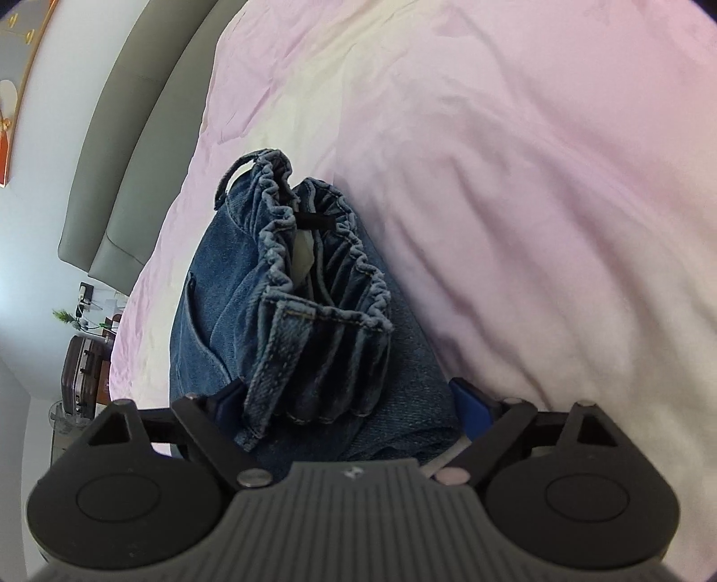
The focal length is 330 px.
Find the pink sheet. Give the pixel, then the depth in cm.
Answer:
[537,201], 11.5 cm

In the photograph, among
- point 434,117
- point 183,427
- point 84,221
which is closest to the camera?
point 183,427

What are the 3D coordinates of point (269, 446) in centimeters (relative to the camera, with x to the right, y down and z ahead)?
(-3.0, 5.3, 11.2)

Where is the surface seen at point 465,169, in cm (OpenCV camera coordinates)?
(5.5, -6.4, 14.7)

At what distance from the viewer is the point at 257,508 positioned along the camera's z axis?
4.7cm

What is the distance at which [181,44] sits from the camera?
0.669 m

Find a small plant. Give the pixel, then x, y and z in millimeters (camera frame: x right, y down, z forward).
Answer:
(64, 317), at (-1794, 99, 1514)

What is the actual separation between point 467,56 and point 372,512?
0.777 feet

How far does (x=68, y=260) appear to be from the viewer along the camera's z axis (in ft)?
3.769

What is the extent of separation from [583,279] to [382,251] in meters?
0.105

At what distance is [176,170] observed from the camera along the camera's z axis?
35.04 inches

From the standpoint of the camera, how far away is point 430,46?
198 mm

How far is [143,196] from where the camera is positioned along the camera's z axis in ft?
3.116

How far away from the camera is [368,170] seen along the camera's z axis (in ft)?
0.681

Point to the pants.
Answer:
[210,323]

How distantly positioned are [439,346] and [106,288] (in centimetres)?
187.4

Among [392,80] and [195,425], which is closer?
[195,425]

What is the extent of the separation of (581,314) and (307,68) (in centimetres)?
42.8

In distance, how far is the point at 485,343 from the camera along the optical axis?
0.119 metres

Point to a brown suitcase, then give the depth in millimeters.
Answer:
[80,371], 1509 millimeters

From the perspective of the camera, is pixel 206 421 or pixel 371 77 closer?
pixel 206 421
